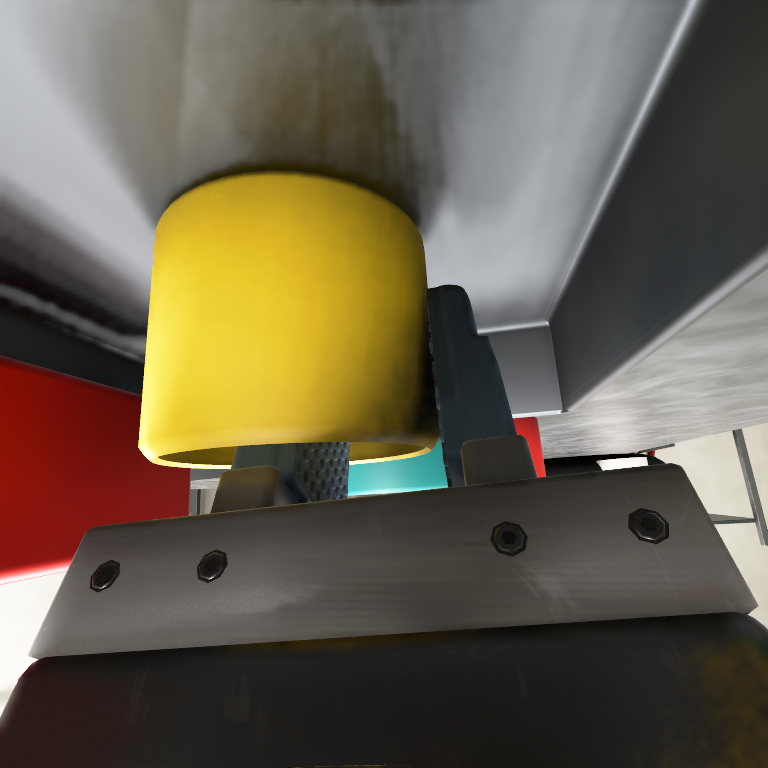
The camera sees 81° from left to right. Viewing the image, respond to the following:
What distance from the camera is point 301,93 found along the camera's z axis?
78mm

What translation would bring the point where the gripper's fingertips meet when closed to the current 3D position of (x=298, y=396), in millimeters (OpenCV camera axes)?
(-16, 13, -50)

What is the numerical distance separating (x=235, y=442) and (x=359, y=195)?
0.058 meters

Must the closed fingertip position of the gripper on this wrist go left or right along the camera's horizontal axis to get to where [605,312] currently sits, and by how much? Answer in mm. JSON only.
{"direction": "right", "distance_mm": 62}

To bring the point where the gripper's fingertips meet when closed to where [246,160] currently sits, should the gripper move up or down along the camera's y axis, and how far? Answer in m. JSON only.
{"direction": "up", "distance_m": 0.036}

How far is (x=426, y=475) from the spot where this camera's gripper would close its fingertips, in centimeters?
16.7

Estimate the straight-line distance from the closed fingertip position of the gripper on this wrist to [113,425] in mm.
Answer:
98

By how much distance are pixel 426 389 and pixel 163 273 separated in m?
0.062

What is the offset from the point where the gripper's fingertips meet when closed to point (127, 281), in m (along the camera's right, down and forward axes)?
(-0.080, -0.022, 0.008)

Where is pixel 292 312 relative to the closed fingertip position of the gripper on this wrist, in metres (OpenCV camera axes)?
(-0.018, -0.003, -0.047)

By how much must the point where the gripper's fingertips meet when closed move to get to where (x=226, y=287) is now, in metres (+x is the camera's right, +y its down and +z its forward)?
(-0.031, -0.008, -0.045)

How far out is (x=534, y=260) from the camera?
0.142 m

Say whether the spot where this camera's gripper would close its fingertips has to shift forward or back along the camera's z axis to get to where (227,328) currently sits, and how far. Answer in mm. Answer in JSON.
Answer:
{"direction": "back", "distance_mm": 47}

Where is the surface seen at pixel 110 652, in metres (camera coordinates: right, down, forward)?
(-0.037, 0.037, 0.061)

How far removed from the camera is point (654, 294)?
3.69 inches

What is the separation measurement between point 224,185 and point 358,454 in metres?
0.085

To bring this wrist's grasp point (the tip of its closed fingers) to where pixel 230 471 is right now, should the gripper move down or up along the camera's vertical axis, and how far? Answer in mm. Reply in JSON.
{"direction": "down", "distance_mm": 27}

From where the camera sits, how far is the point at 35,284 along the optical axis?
0.137 m

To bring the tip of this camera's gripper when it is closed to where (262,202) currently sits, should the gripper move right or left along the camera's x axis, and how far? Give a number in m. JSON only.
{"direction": "left", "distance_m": 0.025}

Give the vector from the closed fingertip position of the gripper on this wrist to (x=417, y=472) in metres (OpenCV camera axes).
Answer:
(0.021, 0.066, 0.148)
